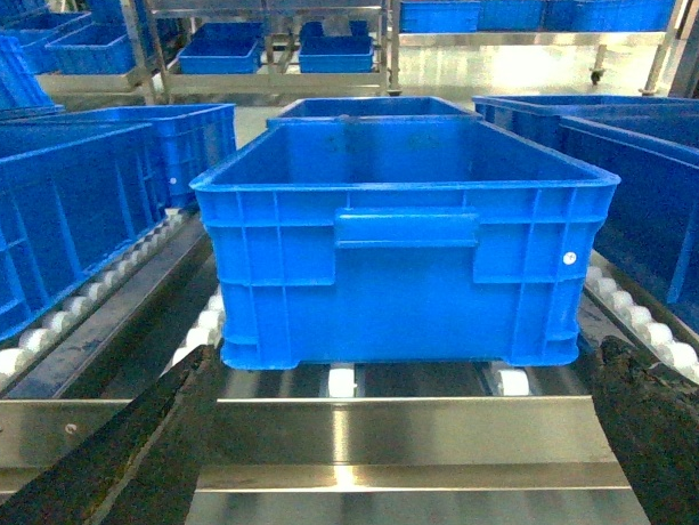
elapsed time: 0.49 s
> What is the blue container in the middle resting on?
A roller rack with white wheels
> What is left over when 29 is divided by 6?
The remainder is 5.
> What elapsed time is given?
The elapsed time given is 0.49 s.
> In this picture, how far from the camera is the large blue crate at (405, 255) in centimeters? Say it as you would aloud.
Thirty-five centimetres.
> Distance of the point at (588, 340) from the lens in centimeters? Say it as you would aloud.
Forty-one centimetres.
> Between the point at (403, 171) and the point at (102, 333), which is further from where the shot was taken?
The point at (403, 171).
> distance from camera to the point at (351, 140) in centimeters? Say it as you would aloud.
Seventy-three centimetres.
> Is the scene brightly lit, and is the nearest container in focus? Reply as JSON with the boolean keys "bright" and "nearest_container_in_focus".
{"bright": true, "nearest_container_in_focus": true}
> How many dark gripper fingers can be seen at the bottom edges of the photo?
There are two dark gripper fingers.
